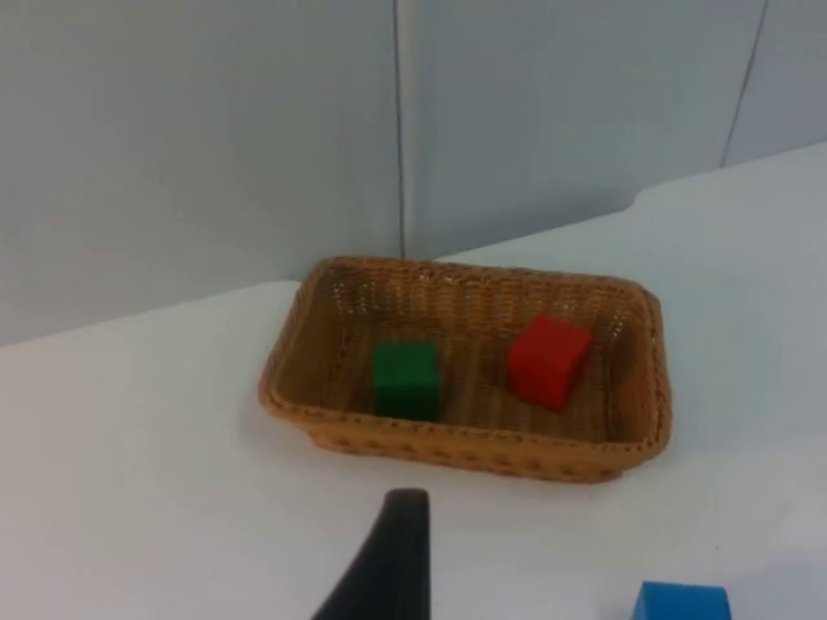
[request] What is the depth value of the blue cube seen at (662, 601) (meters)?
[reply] around 0.468 m
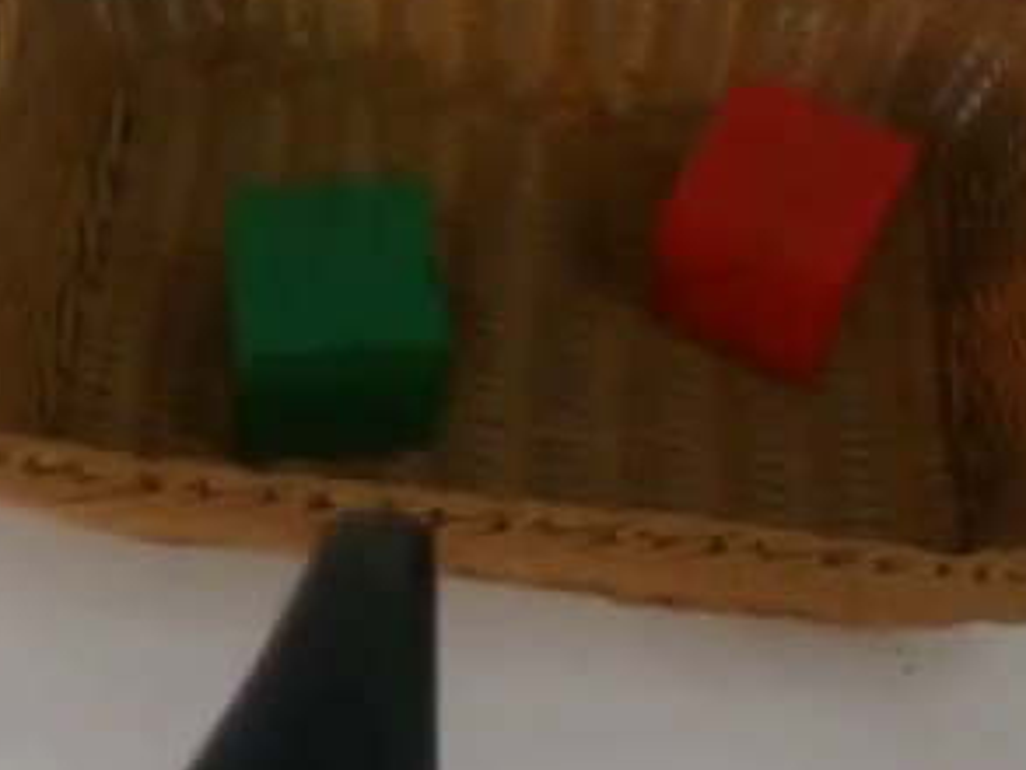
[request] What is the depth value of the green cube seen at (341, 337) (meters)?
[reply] around 0.490 m
